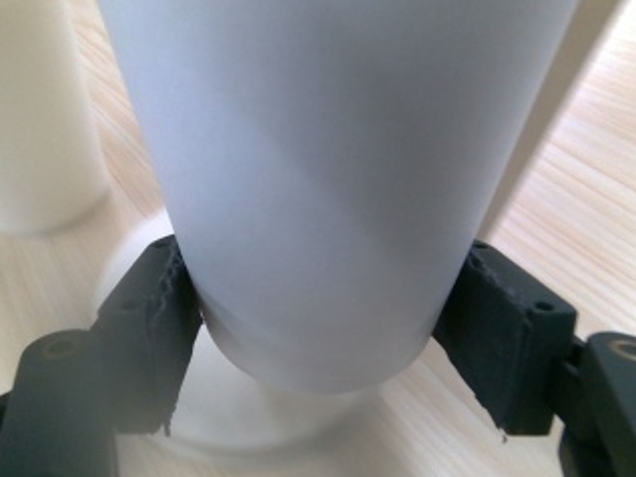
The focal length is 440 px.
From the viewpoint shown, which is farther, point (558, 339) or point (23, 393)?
point (558, 339)

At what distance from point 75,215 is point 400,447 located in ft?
0.485

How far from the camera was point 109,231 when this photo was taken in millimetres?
171

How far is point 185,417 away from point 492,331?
83 mm

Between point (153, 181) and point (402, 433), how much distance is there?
0.144 metres

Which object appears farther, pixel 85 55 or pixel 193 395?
pixel 85 55

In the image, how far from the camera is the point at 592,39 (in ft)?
0.323

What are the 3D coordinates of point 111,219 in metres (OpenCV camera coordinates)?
(-0.087, -0.008, 0.175)

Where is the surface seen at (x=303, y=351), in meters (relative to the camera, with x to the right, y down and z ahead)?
(-0.003, 0.019, 0.073)

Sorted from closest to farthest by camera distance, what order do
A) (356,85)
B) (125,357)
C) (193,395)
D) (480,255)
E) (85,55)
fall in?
(356,85) → (125,357) → (480,255) → (193,395) → (85,55)

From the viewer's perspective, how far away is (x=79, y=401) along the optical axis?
0.050 metres

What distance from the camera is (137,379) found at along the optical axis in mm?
67

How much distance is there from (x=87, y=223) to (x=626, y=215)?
0.748 feet

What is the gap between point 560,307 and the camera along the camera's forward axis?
71mm

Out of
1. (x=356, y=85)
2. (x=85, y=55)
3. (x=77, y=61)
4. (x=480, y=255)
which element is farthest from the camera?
(x=85, y=55)

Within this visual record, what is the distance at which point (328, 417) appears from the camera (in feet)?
0.397

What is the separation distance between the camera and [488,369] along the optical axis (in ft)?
0.263

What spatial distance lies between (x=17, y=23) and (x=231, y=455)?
5.28 inches

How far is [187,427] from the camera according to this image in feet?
0.378

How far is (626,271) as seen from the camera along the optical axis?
0.177m

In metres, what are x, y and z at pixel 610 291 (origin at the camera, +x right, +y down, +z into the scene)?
(0.107, 0.020, 0.170)

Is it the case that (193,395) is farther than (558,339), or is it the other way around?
(193,395)

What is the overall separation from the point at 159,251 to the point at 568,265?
0.157 metres
